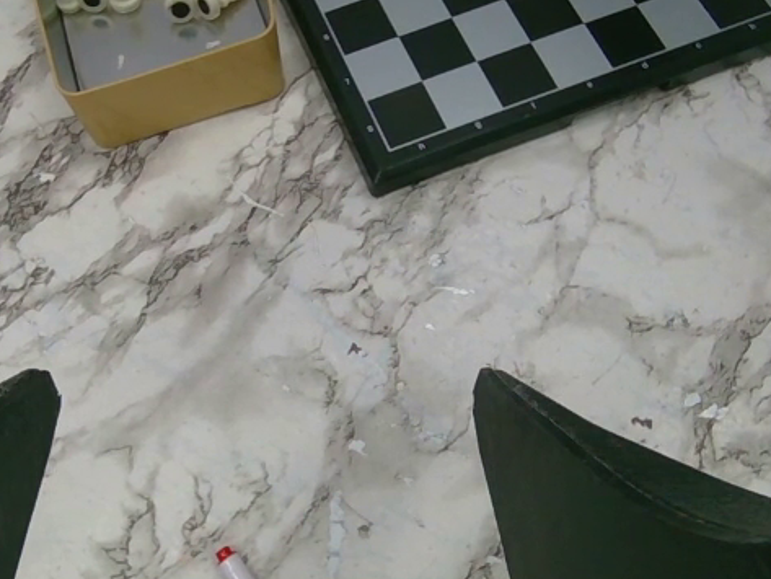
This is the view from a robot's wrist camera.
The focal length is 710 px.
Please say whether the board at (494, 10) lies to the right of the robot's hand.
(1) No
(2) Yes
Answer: 2
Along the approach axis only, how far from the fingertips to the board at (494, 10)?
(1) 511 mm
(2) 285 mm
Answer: 2
